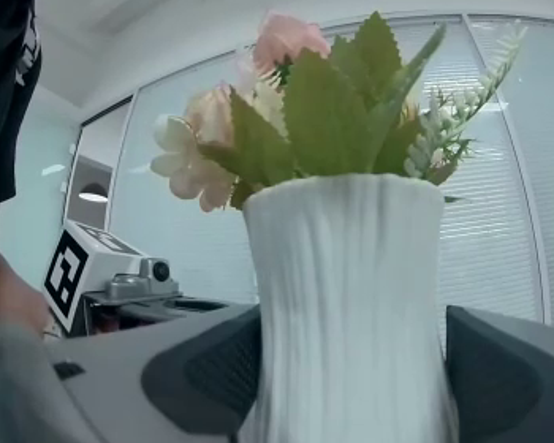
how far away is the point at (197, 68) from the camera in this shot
about 141.2 cm
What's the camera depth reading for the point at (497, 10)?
about 63.7 cm
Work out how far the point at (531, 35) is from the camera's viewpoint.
about 56.4 cm
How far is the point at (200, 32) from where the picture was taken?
about 150.4 cm
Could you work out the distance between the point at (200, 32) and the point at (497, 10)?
about 201.4 cm
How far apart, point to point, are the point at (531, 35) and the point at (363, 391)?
about 173.9 cm
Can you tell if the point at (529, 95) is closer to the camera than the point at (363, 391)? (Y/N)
N
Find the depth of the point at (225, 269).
about 109.4 cm
